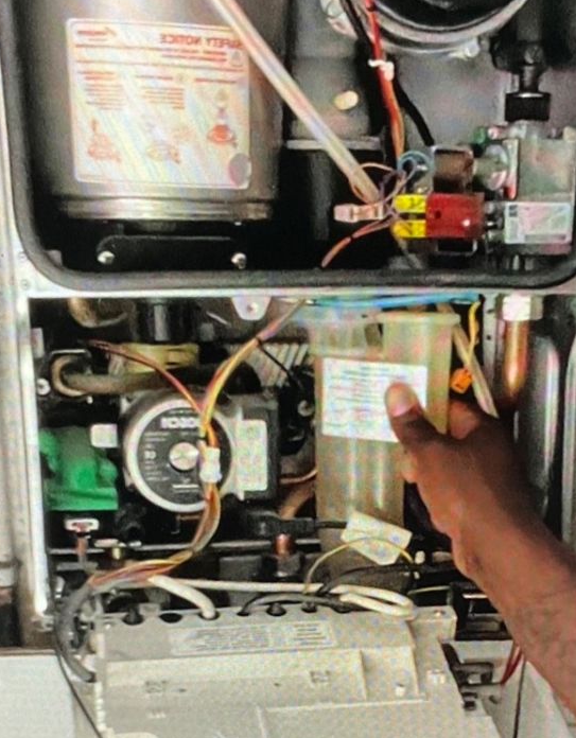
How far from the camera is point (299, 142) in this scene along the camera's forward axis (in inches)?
37.7

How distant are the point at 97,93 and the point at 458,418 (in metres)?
0.38

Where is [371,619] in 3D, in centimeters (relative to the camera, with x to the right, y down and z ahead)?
(7, 20, 96)

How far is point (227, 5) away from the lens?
33.3 inches

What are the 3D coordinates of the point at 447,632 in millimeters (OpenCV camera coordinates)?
(127, 210, 967)

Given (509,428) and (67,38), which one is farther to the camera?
(509,428)

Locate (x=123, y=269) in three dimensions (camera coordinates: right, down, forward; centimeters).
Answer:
(-12, -7, 89)

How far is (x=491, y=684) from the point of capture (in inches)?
39.0

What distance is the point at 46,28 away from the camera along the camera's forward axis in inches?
33.9

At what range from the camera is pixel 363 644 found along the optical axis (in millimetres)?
932

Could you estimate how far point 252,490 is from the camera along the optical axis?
1001 millimetres

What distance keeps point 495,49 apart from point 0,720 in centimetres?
68

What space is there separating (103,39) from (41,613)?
0.45 meters

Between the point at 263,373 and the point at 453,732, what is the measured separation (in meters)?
0.35

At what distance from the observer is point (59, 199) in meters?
0.89

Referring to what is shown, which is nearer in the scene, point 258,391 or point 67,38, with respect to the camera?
point 67,38

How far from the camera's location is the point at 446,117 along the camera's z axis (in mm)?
1032

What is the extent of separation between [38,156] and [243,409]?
25 cm

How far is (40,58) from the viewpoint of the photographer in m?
0.87

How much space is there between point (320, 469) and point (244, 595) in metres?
0.12
